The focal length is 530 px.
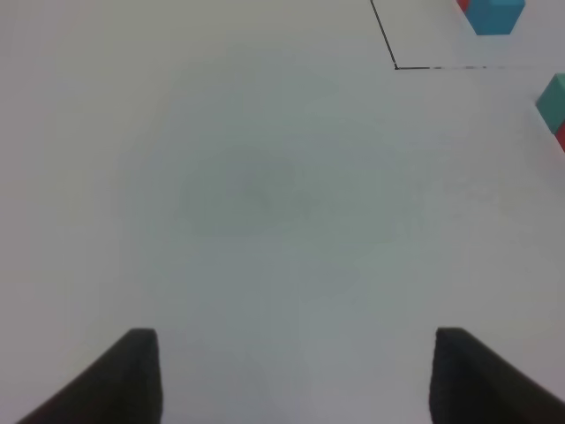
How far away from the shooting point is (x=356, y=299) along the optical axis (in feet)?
1.27

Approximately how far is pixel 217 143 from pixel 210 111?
39mm

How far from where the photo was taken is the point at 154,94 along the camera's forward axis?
48.7 cm

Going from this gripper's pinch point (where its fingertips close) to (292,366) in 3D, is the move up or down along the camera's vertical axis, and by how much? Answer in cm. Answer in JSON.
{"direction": "down", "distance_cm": 7.0}

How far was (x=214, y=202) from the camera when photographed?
16.75 inches

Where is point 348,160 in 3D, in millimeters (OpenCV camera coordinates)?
(53, -48, 465)

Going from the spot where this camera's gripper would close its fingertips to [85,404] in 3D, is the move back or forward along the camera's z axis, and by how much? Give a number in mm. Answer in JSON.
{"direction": "back", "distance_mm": 37}

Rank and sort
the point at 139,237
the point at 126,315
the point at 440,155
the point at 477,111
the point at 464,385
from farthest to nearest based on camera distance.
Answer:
1. the point at 477,111
2. the point at 440,155
3. the point at 139,237
4. the point at 126,315
5. the point at 464,385

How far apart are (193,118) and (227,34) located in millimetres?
121

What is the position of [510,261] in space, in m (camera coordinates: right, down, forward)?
(0.174, 0.035, 0.421)

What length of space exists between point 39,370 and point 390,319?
0.23 meters

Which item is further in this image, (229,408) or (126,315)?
(126,315)

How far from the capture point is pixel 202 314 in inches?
14.58

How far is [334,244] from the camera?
0.41m

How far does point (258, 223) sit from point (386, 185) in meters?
0.12

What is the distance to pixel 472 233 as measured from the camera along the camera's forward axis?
433mm

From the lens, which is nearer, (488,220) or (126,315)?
(126,315)

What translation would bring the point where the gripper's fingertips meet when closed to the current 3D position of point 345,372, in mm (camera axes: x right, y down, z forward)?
(35, 74, 233)

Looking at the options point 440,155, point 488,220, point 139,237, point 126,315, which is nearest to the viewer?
point 126,315

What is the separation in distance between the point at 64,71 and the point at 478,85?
0.40 meters

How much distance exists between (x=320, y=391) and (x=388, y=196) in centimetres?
17.5

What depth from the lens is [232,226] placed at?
41.4cm

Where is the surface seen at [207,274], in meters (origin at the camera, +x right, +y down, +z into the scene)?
(-0.058, 0.043, 0.388)

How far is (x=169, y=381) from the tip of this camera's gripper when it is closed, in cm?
24.3

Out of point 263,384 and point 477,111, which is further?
point 477,111

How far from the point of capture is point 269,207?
0.43 metres

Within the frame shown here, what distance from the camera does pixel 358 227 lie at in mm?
425
